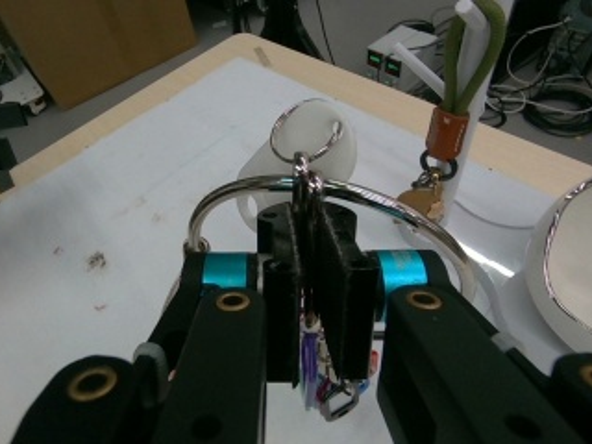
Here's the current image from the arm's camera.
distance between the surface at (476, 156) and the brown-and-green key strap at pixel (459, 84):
21.4 cm
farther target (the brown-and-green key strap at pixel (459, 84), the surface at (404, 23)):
the surface at (404, 23)
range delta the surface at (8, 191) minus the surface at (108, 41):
-120.0 cm
